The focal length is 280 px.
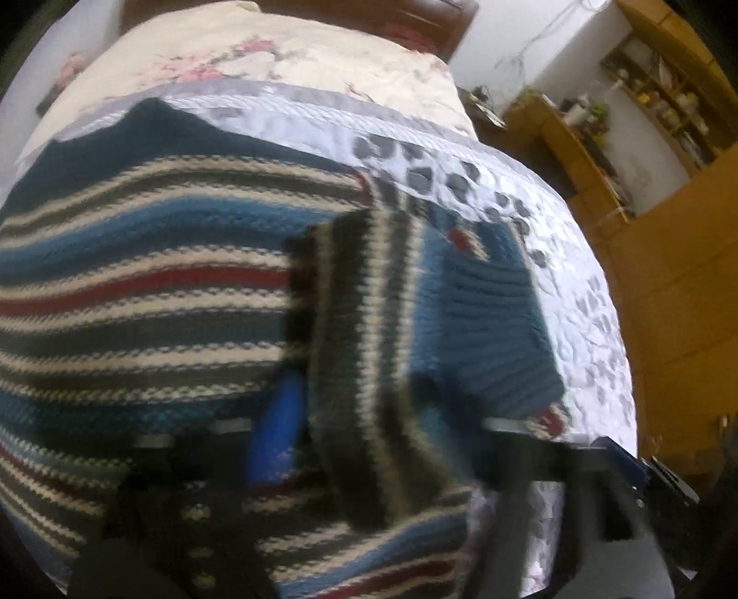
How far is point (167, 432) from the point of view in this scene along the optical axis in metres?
0.086

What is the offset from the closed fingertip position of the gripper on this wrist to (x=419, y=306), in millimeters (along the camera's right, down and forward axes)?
(23, -33, 3)

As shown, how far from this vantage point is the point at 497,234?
181mm

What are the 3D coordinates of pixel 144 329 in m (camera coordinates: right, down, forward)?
(-0.097, 0.011, 0.092)

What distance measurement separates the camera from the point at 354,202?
156 mm

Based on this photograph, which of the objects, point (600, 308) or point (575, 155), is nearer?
point (600, 308)

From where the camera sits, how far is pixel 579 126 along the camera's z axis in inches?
49.91

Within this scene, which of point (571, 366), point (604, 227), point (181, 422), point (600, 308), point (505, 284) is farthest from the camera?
point (604, 227)

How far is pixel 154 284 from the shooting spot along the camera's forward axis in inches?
3.82

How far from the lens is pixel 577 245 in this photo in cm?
27.5

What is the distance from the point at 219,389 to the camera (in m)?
0.102

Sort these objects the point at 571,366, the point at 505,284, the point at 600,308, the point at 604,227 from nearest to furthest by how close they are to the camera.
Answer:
the point at 505,284 → the point at 571,366 → the point at 600,308 → the point at 604,227

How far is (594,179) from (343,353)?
1.785 m

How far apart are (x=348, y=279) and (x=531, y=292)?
12.5 centimetres

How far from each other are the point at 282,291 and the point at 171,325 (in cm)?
5.3

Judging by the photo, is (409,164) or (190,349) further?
(409,164)

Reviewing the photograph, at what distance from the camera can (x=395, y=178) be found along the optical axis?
205mm

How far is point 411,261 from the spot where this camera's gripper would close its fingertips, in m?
0.058

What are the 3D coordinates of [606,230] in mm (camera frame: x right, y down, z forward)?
(1274, -395, 1099)

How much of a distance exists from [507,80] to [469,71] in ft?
1.037

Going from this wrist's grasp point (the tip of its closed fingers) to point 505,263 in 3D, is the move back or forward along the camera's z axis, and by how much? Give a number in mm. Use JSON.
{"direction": "forward", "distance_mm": 35}

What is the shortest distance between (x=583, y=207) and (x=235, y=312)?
5.872 ft

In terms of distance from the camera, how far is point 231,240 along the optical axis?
11.6 centimetres

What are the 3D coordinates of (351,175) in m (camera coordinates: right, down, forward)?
(-0.012, -0.078, 0.160)

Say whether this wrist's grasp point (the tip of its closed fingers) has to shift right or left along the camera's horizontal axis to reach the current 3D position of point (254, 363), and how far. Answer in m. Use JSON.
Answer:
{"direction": "left", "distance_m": 0.050}
